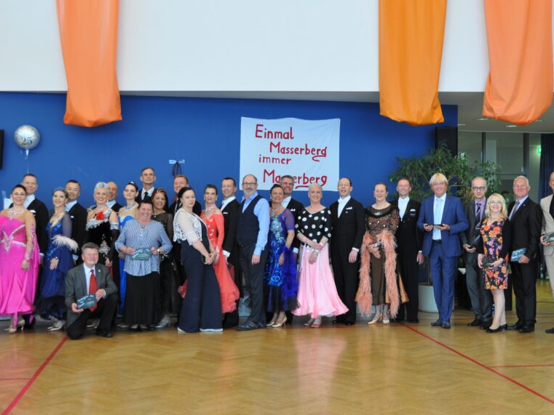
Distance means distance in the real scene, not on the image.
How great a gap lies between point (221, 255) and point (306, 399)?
102 inches

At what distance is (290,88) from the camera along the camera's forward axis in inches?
298

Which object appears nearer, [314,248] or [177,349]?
[177,349]

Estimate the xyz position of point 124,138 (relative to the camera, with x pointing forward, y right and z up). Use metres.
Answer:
(7.95, -1.89, 0.86)

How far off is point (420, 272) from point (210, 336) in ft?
11.5

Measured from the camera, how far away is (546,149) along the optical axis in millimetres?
11441

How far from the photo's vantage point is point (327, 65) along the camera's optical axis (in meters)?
7.54

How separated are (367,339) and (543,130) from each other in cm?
691

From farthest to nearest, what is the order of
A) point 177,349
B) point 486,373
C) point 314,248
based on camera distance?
point 314,248, point 177,349, point 486,373

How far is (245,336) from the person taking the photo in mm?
6016

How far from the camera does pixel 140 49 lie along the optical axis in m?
7.53

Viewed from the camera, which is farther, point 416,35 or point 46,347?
point 416,35

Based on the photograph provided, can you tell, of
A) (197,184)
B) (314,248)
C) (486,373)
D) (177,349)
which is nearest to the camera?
(486,373)

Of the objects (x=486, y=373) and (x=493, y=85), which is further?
(x=493, y=85)

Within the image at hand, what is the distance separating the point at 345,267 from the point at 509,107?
278 centimetres

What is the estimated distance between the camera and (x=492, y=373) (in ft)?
15.0

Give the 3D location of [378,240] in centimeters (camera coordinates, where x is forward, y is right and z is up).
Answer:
(658, 105, -34)

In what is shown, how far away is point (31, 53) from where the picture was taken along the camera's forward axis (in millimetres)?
7493

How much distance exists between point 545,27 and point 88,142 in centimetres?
564

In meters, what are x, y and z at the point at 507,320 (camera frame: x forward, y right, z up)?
(7.07, 2.59, -1.27)

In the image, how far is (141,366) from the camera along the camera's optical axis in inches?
189

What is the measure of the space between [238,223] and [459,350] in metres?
2.48

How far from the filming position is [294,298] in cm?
646
